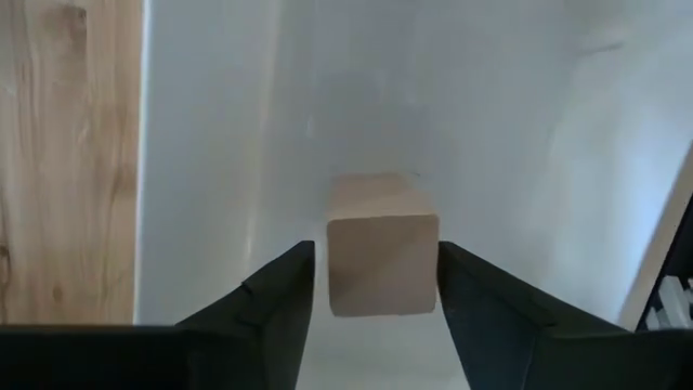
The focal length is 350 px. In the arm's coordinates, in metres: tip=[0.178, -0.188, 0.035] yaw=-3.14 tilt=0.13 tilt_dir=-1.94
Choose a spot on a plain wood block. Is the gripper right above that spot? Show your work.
Plain wood block: at (383, 223)
Spot straight below the gripper: (381, 259)
Error right in the picture ≈ -0.001 m
Error up in the picture ≈ 0.015 m
Picture right, in the arm's axes = (cos(yaw), sin(yaw)) = (cos(-3.14), sin(-3.14)) = (-1.000, -0.002)
Picture up, in the arm's axes = (-sin(yaw), cos(yaw)) = (0.002, -1.000)
Move = error right × picture right + error up × picture up = -0.001 × (-1.000, -0.002) + 0.015 × (0.002, -1.000) = (0.001, -0.015) m
Target = tip + move = (0.178, -0.188) + (0.001, -0.015) = (0.179, -0.203) m
Distance to move = √(0.001² + (-0.015)²) = 0.015 m
Lined up (within 0.02 m)? 0.015 < 0.02, so yes
